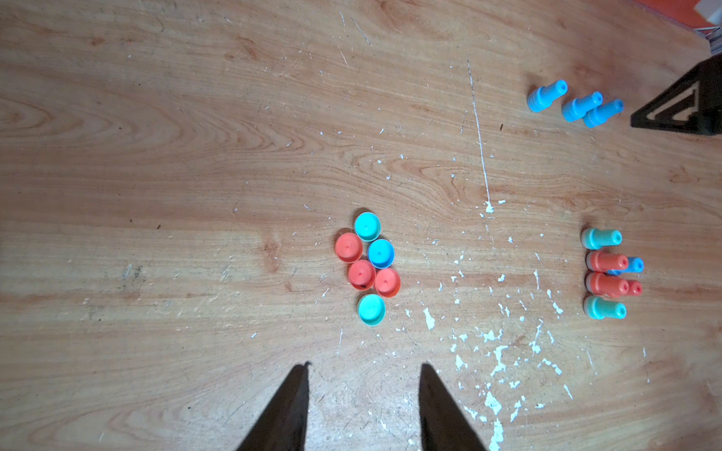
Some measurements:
Estimate depth: point (x=603, y=143). A rough figure will do. From the viewpoint of this photo, point (x=603, y=143) is 0.39 meters away.
How far does the camera sit from point (x=305, y=226)? A rough figure will do. The distance from the camera to point (x=305, y=226) comes out to 0.25 meters.
the depth at point (x=288, y=236)? A rough figure will do. The camera is separated from point (x=288, y=236) by 0.24 meters.
what is distance of point (x=287, y=77) to the camera
A rough figure will do. In camera coordinates, point (x=287, y=77) has a depth of 0.26 meters.
Which is further off, point (x=445, y=28) or point (x=588, y=92)? Between point (x=445, y=28) and point (x=588, y=92), the one lying at greater depth is point (x=588, y=92).
